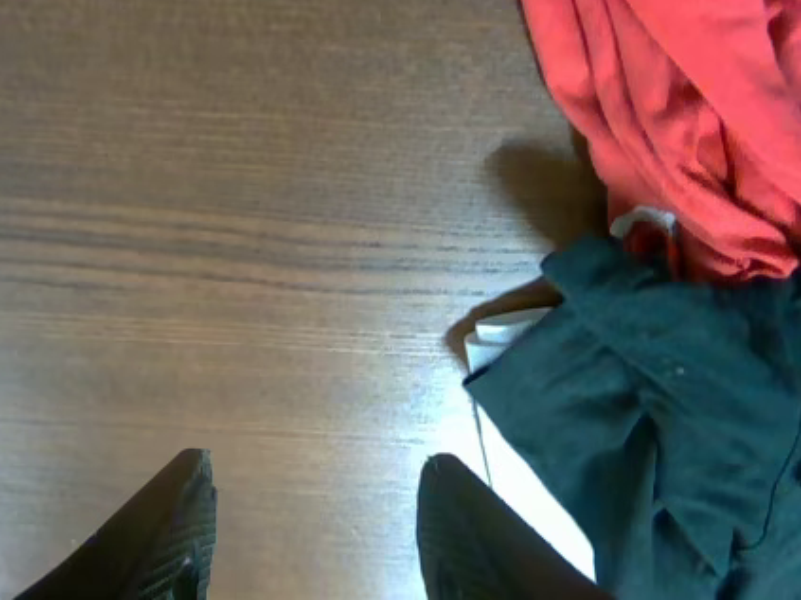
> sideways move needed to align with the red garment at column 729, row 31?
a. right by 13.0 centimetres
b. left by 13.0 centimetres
a
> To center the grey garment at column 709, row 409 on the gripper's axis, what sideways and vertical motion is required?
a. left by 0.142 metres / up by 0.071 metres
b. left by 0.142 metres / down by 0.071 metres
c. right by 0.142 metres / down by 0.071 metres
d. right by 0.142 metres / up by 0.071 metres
c
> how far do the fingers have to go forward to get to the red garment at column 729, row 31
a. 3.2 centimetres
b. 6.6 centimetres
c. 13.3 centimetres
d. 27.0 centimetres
c
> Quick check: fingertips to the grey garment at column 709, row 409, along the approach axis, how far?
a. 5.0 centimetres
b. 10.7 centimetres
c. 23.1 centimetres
b
